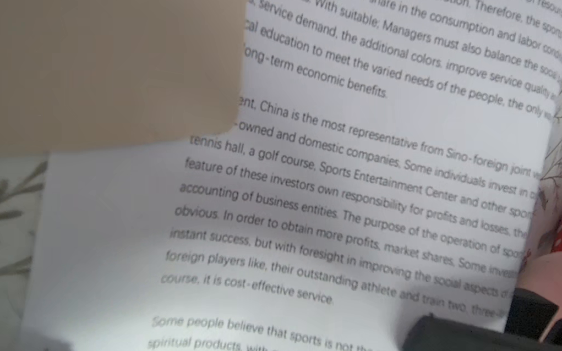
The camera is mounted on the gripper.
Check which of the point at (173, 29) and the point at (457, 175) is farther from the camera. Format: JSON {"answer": "point at (457, 175)"}
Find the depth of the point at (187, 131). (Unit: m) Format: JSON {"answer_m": 0.095}
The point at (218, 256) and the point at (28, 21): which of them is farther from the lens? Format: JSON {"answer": "point at (218, 256)"}
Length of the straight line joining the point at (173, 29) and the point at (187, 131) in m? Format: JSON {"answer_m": 0.024}
